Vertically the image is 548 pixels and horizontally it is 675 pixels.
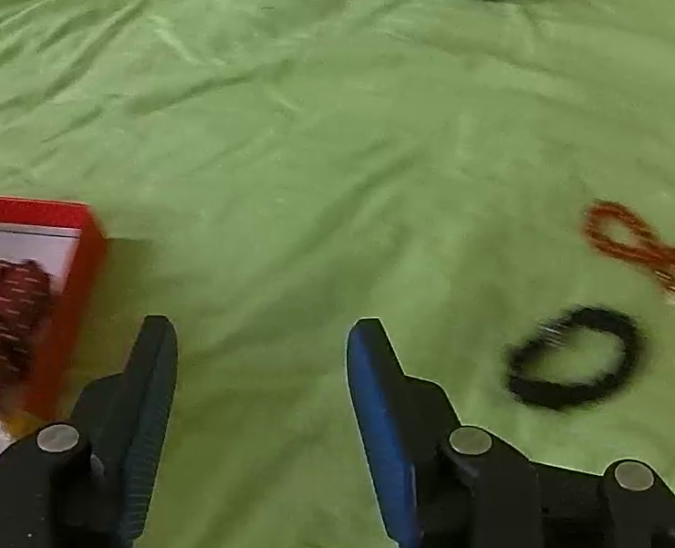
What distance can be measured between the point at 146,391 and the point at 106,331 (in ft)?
0.62

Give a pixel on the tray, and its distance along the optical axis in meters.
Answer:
[32, 206], 0.273 meters

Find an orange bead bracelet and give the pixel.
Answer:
(639, 245)

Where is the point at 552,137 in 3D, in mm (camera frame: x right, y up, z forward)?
(121, 71, 287)

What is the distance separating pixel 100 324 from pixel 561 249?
23.2 cm

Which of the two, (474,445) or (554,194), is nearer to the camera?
(474,445)

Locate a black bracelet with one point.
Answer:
[574, 360]

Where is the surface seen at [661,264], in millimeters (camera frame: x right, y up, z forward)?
(164, -2, 248)

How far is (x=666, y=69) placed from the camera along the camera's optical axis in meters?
0.30

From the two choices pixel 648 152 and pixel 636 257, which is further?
pixel 648 152

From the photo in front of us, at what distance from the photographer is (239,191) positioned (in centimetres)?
29.3

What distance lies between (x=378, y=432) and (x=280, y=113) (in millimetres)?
256

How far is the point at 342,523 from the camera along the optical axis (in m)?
0.21

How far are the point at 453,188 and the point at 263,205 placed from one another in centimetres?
9.9

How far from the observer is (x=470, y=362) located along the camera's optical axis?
24.1 centimetres

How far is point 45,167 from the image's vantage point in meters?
0.32

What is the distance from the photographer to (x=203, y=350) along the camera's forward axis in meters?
0.25

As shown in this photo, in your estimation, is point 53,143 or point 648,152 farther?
point 53,143

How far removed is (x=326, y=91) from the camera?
319mm

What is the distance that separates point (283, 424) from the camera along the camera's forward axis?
235 millimetres
